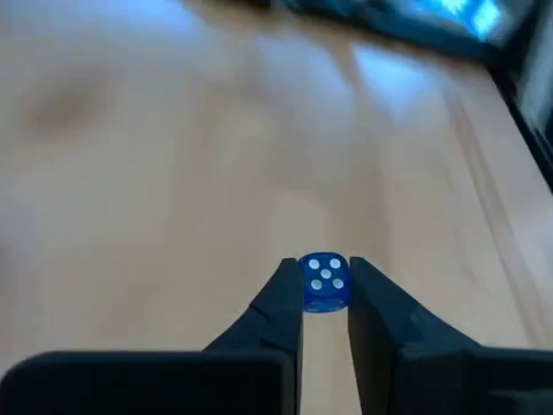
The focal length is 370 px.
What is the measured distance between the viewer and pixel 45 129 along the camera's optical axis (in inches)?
11.68

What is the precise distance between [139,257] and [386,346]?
0.203m

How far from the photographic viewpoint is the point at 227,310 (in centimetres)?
22.4

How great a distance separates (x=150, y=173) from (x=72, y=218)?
0.063 meters

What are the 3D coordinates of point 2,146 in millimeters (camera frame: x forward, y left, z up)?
(276, 203, 45)

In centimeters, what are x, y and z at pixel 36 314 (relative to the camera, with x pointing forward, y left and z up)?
(20.4, 13.2, -5.9)

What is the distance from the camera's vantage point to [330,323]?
0.754 feet

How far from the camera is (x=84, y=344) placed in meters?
0.198

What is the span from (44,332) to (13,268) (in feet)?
0.159

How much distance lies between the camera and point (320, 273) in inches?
3.98

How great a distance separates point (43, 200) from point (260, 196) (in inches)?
5.93

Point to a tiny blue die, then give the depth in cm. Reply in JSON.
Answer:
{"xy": [325, 283], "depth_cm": 9.8}

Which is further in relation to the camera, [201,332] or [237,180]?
[237,180]

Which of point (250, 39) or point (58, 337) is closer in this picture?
point (58, 337)

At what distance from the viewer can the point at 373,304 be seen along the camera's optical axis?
76 mm

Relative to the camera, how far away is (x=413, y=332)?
0.211 ft

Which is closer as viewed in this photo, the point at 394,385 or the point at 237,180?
the point at 394,385

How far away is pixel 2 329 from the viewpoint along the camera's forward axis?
196 millimetres
